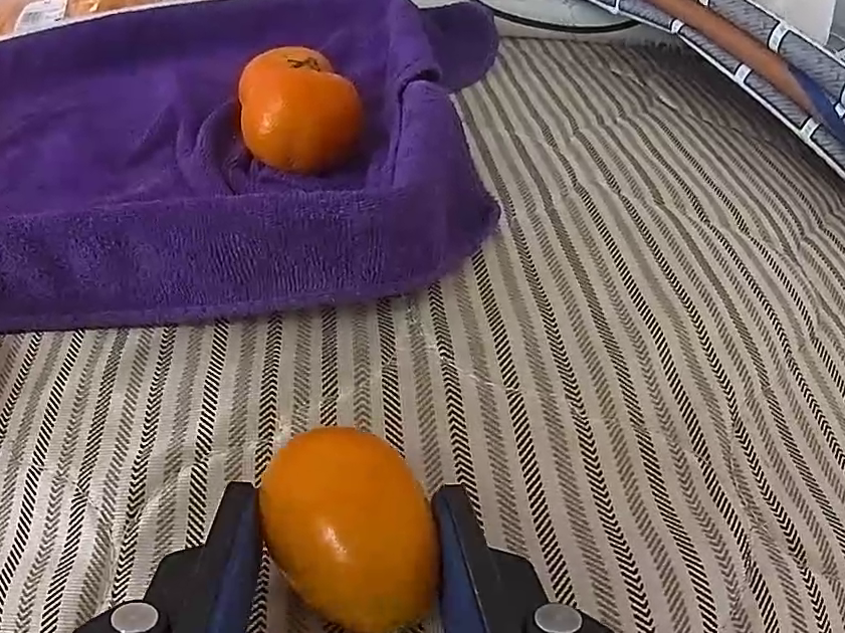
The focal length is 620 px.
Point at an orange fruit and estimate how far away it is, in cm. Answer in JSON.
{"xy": [347, 523], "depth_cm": 10.1}
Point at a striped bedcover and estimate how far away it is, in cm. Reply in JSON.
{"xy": [693, 383], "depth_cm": 15.4}
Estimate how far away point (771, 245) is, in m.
0.19
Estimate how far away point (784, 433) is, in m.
0.14
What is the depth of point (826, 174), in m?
0.23
